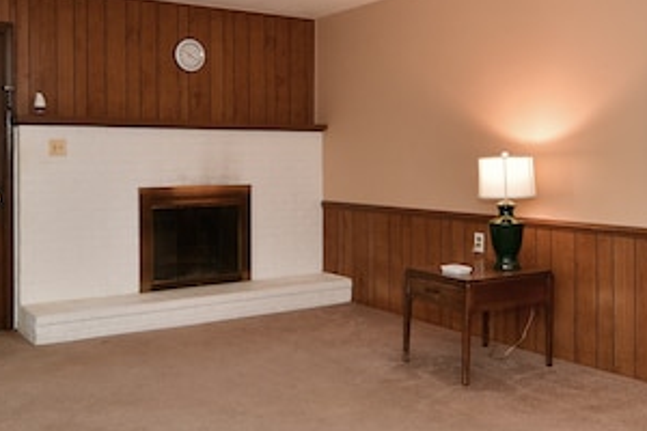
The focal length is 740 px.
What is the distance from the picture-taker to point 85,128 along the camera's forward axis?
16.5 feet

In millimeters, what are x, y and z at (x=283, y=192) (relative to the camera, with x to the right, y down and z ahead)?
(-337, -193, 6045)

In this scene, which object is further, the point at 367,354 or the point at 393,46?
the point at 393,46

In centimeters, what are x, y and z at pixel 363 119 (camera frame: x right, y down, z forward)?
(31, -77, 582)

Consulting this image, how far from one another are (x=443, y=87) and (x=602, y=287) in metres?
1.73

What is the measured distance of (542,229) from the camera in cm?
446

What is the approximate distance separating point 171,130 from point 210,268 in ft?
3.69

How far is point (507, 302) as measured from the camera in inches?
160

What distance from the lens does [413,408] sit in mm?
3524

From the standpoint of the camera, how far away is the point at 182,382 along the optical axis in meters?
3.87

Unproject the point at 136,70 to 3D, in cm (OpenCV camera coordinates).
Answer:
(-141, -110, 540)

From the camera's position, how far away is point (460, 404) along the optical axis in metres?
3.60

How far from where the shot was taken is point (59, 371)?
403cm

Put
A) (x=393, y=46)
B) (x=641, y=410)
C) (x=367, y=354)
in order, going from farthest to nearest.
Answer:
(x=393, y=46) > (x=367, y=354) > (x=641, y=410)

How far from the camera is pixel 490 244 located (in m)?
4.80

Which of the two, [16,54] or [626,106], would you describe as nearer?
[626,106]

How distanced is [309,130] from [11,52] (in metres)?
2.41

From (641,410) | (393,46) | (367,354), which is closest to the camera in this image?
(641,410)

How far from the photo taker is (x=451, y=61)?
499 centimetres

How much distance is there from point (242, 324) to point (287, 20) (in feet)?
8.57

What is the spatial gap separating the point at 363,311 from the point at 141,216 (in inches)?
71.1

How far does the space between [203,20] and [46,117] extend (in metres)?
1.50

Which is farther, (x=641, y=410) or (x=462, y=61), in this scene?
(x=462, y=61)
